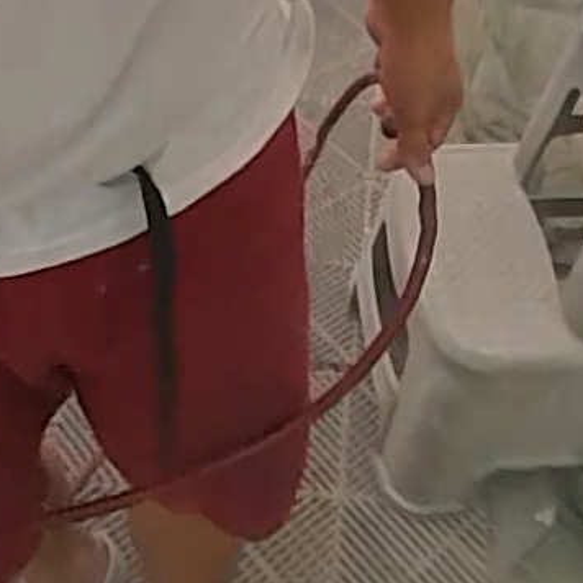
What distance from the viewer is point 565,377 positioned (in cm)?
112.6

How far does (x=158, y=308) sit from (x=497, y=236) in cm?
72.6

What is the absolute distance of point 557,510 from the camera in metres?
1.358

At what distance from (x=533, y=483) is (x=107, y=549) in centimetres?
58.6

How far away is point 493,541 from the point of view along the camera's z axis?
131.5cm

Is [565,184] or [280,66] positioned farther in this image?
[565,184]

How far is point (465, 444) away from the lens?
1.235 m

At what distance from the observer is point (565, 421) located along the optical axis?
1.153 metres

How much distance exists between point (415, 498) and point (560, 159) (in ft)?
2.253

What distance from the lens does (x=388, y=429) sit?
4.211ft

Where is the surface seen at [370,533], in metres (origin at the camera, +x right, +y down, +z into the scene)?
(0.106, 0.317, 1.318)

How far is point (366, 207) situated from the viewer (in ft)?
5.495

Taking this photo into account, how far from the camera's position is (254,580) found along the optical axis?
1.289 metres

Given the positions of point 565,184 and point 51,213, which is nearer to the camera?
point 51,213

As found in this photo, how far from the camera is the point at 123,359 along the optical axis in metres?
0.643

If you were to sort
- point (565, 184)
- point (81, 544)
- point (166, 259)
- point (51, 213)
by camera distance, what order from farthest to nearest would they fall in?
point (565, 184) → point (81, 544) → point (166, 259) → point (51, 213)

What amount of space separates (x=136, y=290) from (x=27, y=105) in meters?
0.264

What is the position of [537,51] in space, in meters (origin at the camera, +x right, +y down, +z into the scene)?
(0.504, -0.490, 1.960)

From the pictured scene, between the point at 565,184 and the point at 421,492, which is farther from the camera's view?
the point at 565,184

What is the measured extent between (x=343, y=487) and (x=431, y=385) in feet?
0.843

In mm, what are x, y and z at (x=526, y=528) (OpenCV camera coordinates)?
(326, 327, 1373)

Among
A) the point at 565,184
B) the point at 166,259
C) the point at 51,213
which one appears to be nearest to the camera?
the point at 51,213

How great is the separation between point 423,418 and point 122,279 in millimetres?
673
